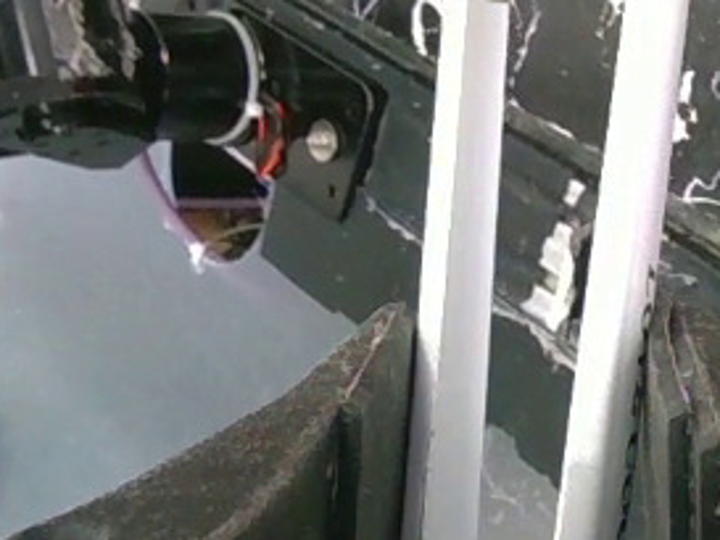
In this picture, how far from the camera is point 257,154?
57.9 cm
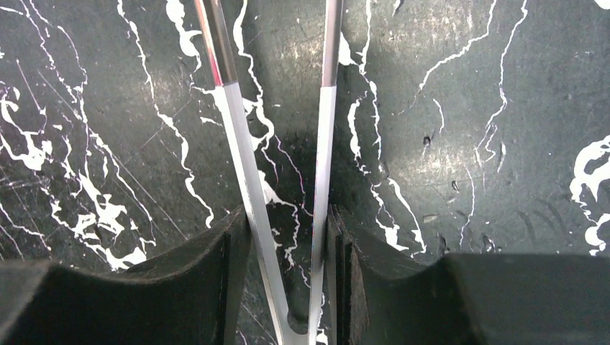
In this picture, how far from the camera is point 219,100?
15.0 cm
